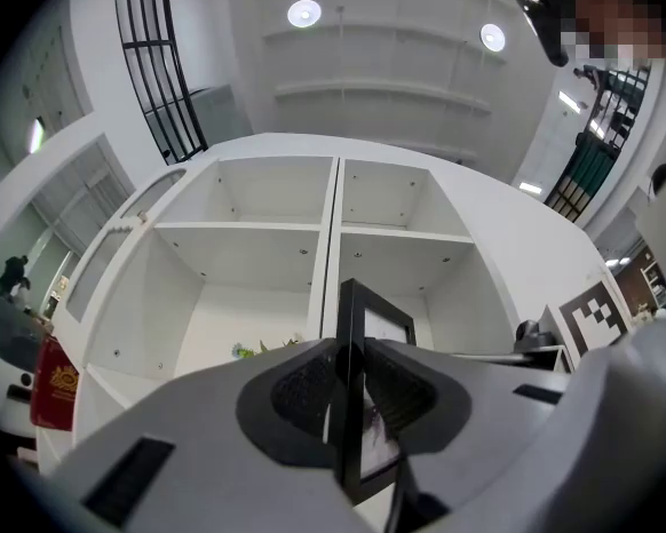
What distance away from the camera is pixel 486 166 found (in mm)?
3194

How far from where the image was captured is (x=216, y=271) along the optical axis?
16.16 inches

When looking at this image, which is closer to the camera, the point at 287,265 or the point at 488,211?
the point at 287,265

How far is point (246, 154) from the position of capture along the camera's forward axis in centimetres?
129.6

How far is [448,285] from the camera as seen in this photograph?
0.345 metres

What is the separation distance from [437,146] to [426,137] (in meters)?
0.399

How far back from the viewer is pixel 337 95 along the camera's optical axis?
8.513 ft

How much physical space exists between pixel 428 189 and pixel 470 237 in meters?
0.237

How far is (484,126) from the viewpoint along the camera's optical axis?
2.458 m

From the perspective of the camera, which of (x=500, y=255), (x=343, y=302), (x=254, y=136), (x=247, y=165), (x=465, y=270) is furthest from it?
(x=254, y=136)

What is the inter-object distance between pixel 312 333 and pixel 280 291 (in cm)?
30.6

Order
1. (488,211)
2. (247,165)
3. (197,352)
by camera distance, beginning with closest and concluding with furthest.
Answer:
(197,352)
(247,165)
(488,211)

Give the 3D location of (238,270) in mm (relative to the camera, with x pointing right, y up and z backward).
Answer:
(-230, -12, -397)

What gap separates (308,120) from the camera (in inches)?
120.18

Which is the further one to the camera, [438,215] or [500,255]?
[500,255]

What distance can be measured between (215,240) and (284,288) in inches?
8.19

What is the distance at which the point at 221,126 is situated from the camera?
2.479m

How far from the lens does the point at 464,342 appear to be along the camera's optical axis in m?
0.272

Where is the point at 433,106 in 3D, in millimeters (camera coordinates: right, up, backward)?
(2118, 3466, -2498)

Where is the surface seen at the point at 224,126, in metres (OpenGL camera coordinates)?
(-2.174, 2.680, -2.492)

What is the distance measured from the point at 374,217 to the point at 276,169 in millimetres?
371

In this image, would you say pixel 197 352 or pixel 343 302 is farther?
pixel 197 352

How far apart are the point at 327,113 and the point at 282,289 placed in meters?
4.132
